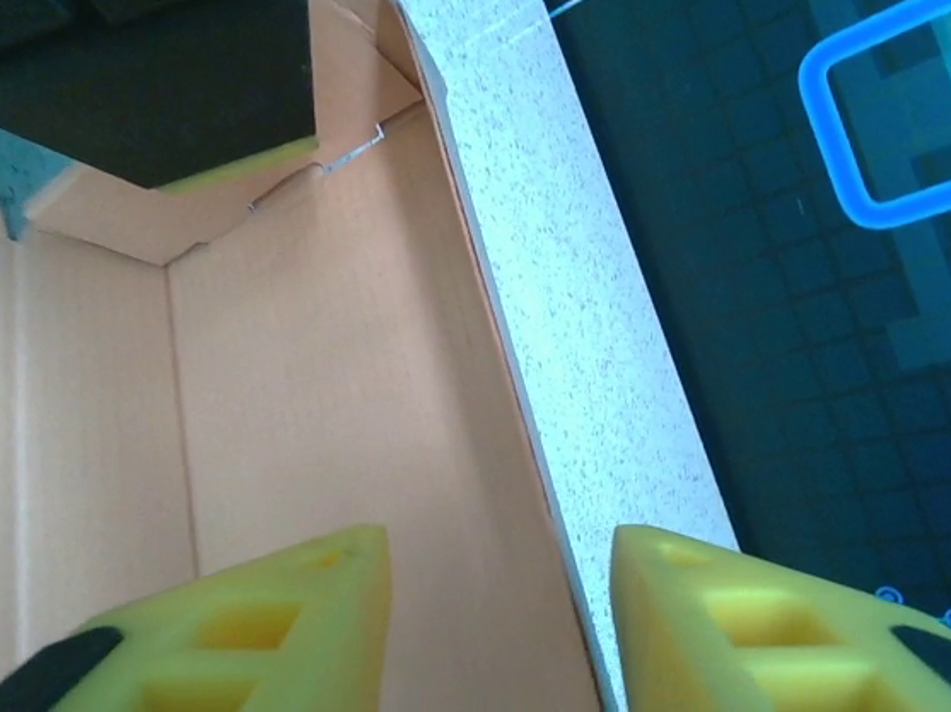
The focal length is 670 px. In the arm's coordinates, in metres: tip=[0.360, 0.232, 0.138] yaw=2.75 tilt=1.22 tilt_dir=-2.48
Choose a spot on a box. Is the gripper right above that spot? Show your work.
Box: at (277, 371)
Spot straight below the gripper: (95, 604)
Offset right in the image ≈ 0.015 m
Offset up in the image ≈ 0.055 m
Image right, in the arm's axes = (cos(yaw), sin(yaw)) = (cos(2.75), sin(2.75)) = (-0.924, 0.382)
Image up, in the arm's axes = (-sin(yaw), cos(yaw)) = (-0.382, -0.924)
Move = offset right · image right + offset up · image up = 0.015 · (-0.924, 0.382) + 0.055 · (-0.382, -0.924) = (-0.035, -0.045) m
Target = tip + move = (0.360, 0.232) + (-0.035, -0.045) = (0.325, 0.187) m
Distance to move = √((-0.035)² + (-0.045)²) = 0.057 m
Lined up (within 0.02 m)? 0.057 ≥ 0.02, so no
